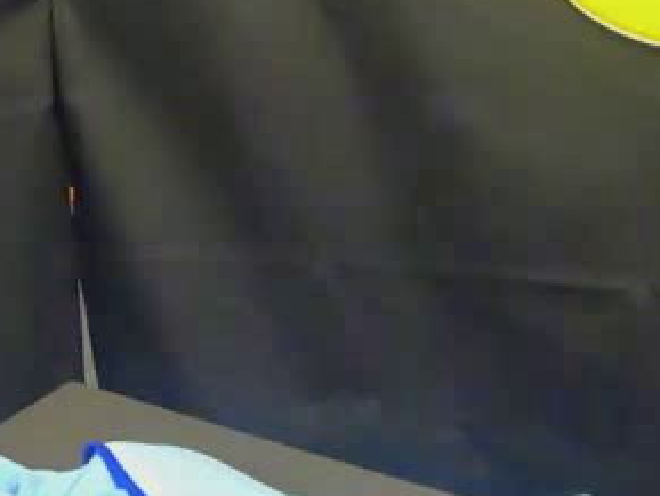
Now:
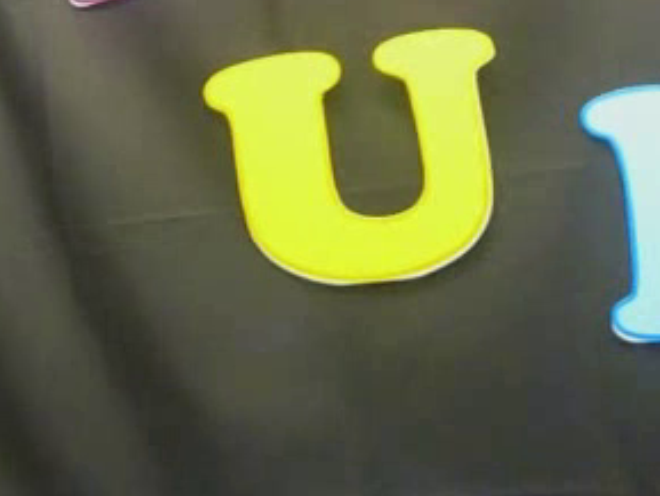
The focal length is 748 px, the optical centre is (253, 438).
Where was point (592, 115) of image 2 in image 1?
out of view
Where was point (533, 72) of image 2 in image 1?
out of view
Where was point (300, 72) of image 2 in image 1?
out of view
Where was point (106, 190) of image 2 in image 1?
out of view
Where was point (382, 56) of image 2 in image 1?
out of view
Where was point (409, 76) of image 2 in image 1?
out of view
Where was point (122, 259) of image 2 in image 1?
out of view
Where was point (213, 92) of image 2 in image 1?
out of view
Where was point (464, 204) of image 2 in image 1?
out of view
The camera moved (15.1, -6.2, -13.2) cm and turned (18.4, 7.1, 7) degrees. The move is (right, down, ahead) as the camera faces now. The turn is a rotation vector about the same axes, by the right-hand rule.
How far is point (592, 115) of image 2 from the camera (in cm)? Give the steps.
In image 1: out of view, so can't triangulate
Estimated depth ≈ 63.6 cm
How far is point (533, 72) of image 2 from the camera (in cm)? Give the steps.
In image 1: out of view, so can't triangulate
Estimated depth ≈ 65.3 cm
